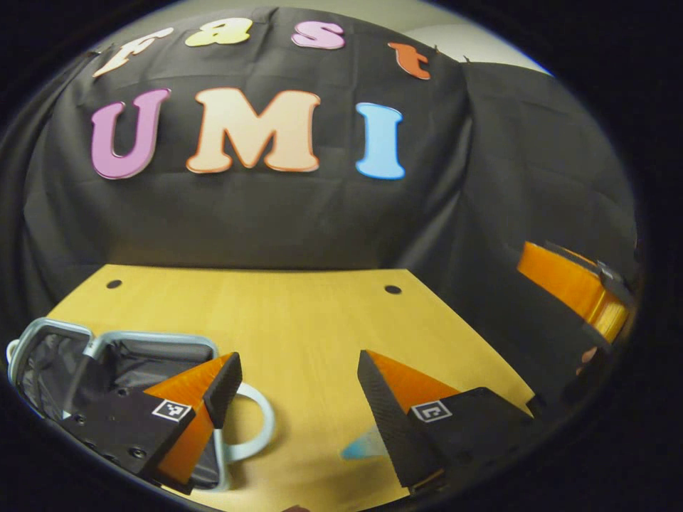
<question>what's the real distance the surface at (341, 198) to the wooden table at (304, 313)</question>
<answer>35.7 centimeters.</answer>
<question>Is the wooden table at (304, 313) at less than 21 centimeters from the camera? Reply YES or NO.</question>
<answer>NO.</answer>
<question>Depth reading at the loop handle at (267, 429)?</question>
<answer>17.9 centimeters.</answer>
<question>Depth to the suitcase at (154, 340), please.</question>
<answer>22.5 centimeters.</answer>
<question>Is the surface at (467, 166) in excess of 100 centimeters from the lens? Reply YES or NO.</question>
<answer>NO.</answer>
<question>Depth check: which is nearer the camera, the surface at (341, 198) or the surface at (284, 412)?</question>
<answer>The surface at (284, 412).</answer>
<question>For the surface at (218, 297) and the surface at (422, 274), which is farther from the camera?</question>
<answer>The surface at (422, 274).</answer>
